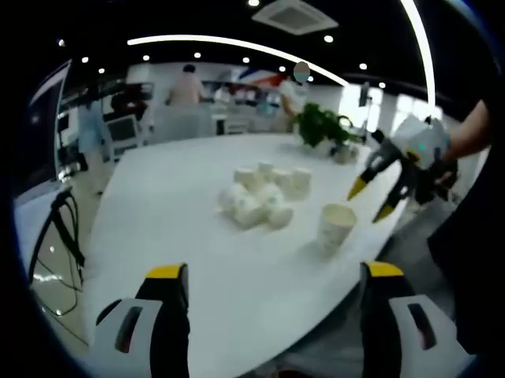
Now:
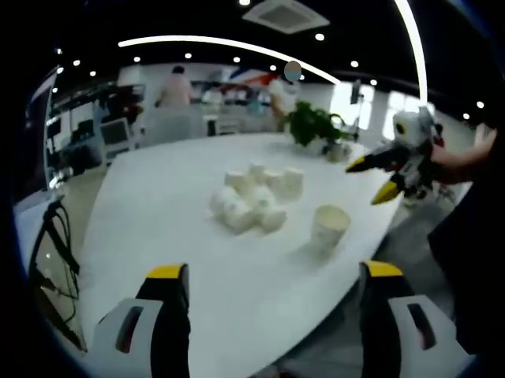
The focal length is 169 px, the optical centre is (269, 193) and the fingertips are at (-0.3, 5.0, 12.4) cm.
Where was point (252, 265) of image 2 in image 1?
[259, 260]
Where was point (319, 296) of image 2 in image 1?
[321, 295]
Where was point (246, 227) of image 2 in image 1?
[254, 223]
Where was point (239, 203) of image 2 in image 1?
[248, 199]
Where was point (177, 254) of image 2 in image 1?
[183, 250]
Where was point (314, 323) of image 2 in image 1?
[314, 322]
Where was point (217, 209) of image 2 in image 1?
[226, 205]
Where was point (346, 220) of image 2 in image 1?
[353, 218]
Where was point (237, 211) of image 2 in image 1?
[246, 207]
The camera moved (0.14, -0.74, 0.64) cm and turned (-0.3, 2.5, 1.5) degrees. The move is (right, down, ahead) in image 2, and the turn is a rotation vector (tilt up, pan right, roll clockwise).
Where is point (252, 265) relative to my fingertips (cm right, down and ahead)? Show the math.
In image 1: (259, 260)
Lens distortion: small
Corrected for the turn = (259, 260) rotated by (0.3, -2.5, -1.5) degrees = (253, 260)
Parallax in y = 260 − 265 = -5 px, too small to triangulate
Depth ≈ 27.0 cm
Right of the camera ≈ -2.9 cm
Down from the camera ≈ 12.4 cm
From the fingertips = (right, down, depth) − fingertips = (-2.9, 12.4, 27.0) − (-0.3, 5.0, 12.4) = (-2.6, 7.4, 14.6) cm
Between the fingers? no
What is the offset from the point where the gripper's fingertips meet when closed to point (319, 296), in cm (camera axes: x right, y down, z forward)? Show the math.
In image 1: (321, 295)
Lens distortion: too large to triangulate
Depth ≈ 22.3 cm
Right of the camera ≈ 7.8 cm
Down from the camera ≈ 16.4 cm
From the fingertips = (right, down, depth) − fingertips = (7.8, 16.4, 22.3) − (-0.3, 5.0, 12.4) = (8.1, 11.4, 9.9) cm
Between the fingers? no
